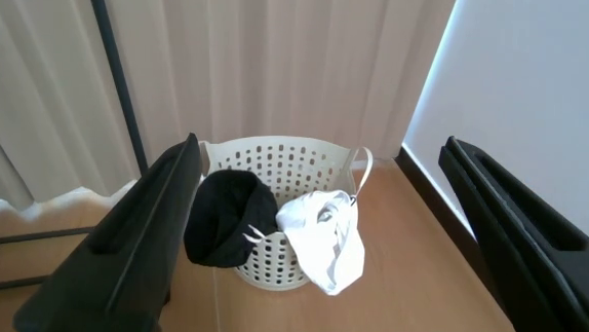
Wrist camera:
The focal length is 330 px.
Q: Which of the spot at [186, 113] and the spot at [198, 219] is at the front, depth-wise? Answer in JSON.
A: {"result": "spot at [198, 219]"}
Q: How far off is the spot at [186, 113] from the spot at [198, 219]? In centimeters, please. Answer in JSON.
A: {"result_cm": 47.7}
Q: What's the range from the camera to the spot at [299, 253]? In centimeters, please. Answer in JSON.
A: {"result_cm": 72.7}
Q: Which is closer: the spot at [430, 32], the spot at [256, 244]? Answer in JSON.
A: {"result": "spot at [256, 244]"}
Q: Who's closer to the camera, the spot at [415, 255] or the spot at [228, 213]? Answer in JSON.
A: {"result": "spot at [228, 213]"}
Q: If you measured straight from the spot at [299, 253] to the spot at [228, 213] with a ruler, what would you get? In centimeters, please. Answer in JSON.
A: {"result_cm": 18.5}
Q: How far is the spot at [415, 255] from the spot at [256, 244]? In centimeters, please. Answer in JSON.
A: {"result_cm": 65.3}
